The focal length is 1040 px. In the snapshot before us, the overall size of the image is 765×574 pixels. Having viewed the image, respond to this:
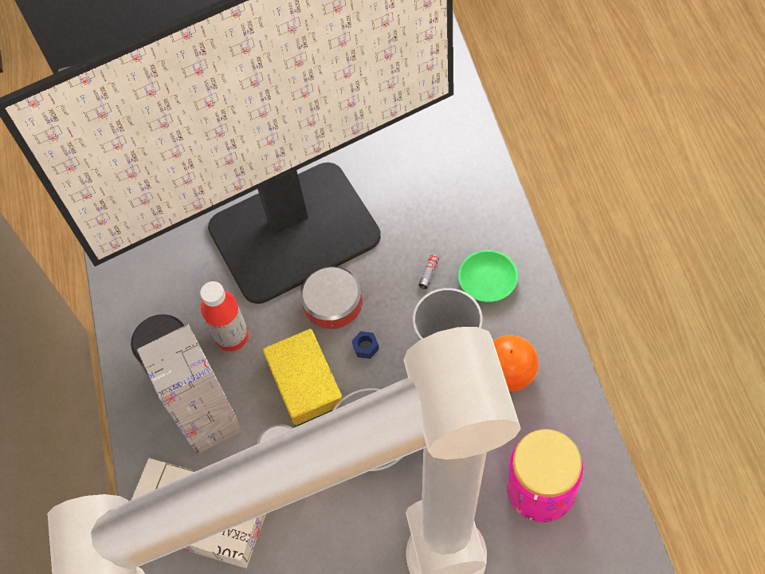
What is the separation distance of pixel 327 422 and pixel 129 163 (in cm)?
52.2

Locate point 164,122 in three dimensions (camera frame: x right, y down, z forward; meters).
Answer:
(-0.253, -0.191, 1.207)

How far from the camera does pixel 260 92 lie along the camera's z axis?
4.097 feet

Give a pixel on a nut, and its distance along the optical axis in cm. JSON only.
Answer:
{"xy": [362, 338], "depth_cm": 143.3}

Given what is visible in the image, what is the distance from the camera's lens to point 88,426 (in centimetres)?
226.6

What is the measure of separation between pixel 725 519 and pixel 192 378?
140.0 centimetres

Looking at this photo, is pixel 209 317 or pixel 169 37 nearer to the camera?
pixel 169 37

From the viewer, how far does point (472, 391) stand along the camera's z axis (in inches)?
31.27

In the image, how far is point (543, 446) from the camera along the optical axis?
4.053 ft

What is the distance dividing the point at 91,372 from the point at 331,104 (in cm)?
132.5

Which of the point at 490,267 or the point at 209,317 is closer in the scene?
the point at 209,317

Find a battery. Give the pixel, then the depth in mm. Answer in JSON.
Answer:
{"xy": [428, 272], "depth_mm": 1472}

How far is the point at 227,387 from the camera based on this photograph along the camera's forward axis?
1.424 metres

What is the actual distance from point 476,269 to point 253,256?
32.3 cm

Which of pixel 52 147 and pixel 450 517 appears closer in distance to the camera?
pixel 450 517

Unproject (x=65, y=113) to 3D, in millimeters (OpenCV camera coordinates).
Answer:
(-341, -187, 1120)

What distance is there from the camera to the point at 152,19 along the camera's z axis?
5.499 feet

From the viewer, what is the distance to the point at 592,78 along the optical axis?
108.39 inches

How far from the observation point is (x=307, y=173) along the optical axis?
1.571 m
